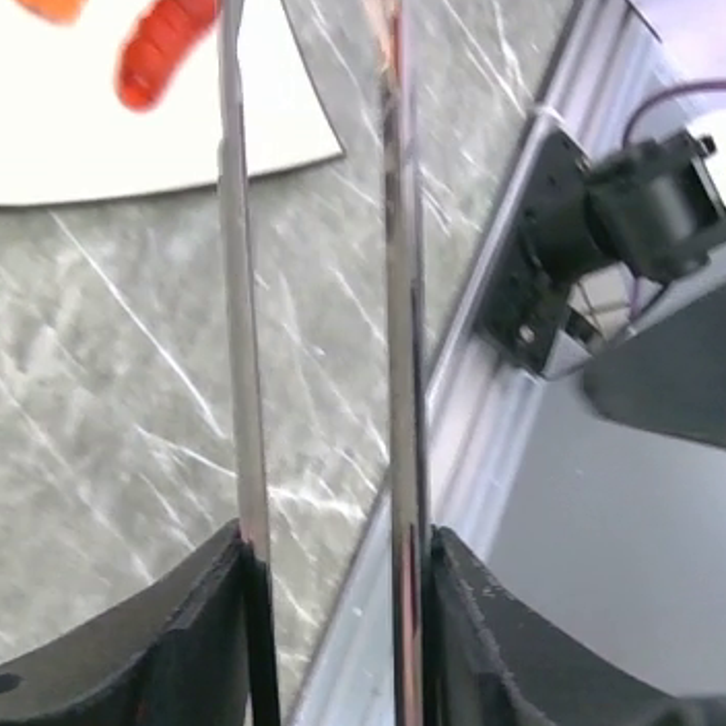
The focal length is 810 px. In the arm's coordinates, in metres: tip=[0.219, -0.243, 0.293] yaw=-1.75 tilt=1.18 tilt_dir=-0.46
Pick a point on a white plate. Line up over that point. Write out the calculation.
White plate: pixel (44, 135)
Going straight down, the gripper lands at: (27, 579)
Gap right in the image: about -0.018 m (measured parallel to the ground, though from here the point appears right of the landing spot)
Gap up in the image: about 0.214 m
Image right, in the arm's axes = (cos(yaw), sin(yaw)) = (cos(-1.75), sin(-1.75)) = (-0.178, -0.984)
Image up, in the arm's axes = (-sin(yaw), cos(yaw)) = (0.984, -0.178)
Move = gap right * image right + gap up * image up = -0.018 * (-0.178, -0.984) + 0.214 * (0.984, -0.178) = (0.214, -0.020) m
New position = tip + move = (0.219, -0.243) + (0.214, -0.020) = (0.433, -0.263) m
Length of the move = sqrt(0.214^2 + (-0.020)^2) = 0.215 m
Lined up before moving (within 0.02 m)? 0.215 >= 0.02, so no
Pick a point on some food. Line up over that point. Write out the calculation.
Food: pixel (182, 15)
Going straight down, the gripper lands at: (27, 579)
Gap right in the image: about 0.040 m
Gap up in the image: about 0.298 m
Image right, in the arm's axes = (cos(yaw), sin(yaw)) = (cos(-1.75), sin(-1.75)) = (-0.178, -0.984)
Image up, in the arm's axes = (-sin(yaw), cos(yaw)) = (0.984, -0.178)
Move = gap right * image right + gap up * image up = 0.040 * (-0.178, -0.984) + 0.298 * (0.984, -0.178) = (0.286, -0.092) m
New position = tip + move = (0.219, -0.243) + (0.286, -0.092) = (0.505, -0.335) m
Length of the move = sqrt(0.286^2 + (-0.092)^2) = 0.300 m
Lined up before moving (within 0.02 m)? 0.300 >= 0.02, so no
